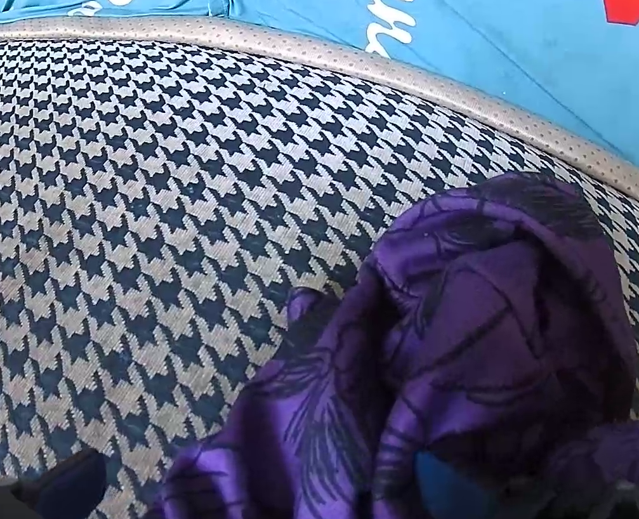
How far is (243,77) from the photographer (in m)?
0.350

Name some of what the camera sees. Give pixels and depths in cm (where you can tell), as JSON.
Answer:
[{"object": "purple floral garment", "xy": [459, 361]}, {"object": "blue printed cover", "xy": [502, 32], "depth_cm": 33.5}, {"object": "houndstooth sofa seat", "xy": [58, 209], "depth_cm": 25.7}]

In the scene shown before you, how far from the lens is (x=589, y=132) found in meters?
0.348

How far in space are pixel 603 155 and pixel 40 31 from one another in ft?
1.822

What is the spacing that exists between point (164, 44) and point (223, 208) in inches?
9.32

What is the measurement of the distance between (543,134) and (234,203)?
0.250m

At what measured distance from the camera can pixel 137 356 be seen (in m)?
0.202

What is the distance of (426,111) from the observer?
342 mm

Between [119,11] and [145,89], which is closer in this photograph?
[145,89]

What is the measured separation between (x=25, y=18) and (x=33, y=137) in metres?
0.265

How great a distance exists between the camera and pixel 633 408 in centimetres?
20.8

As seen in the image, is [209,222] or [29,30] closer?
[209,222]

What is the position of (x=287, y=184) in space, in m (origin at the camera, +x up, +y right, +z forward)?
(0.044, -0.018, 0.275)

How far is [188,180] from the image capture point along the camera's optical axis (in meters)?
0.274

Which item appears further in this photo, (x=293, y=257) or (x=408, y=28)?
(x=408, y=28)

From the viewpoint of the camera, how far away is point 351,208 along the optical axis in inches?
10.55

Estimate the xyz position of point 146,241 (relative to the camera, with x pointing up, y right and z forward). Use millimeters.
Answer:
(12, -93, 246)

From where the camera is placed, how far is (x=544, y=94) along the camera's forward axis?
13.73 inches
